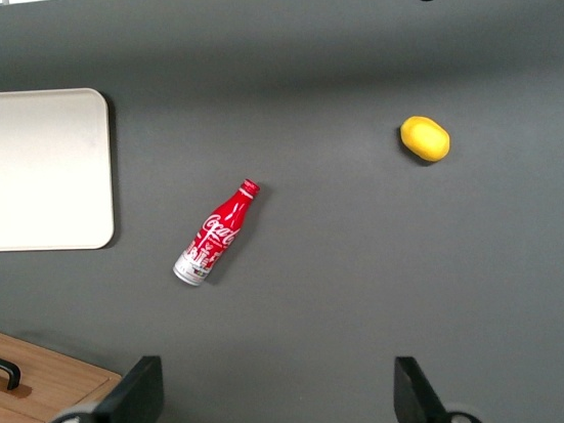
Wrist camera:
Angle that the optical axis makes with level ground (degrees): 86°
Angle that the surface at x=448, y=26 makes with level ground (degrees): 0°
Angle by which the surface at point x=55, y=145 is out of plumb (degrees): 90°
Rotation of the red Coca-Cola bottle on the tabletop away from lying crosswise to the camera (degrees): 53°
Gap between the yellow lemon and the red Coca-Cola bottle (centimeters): 24.0 cm
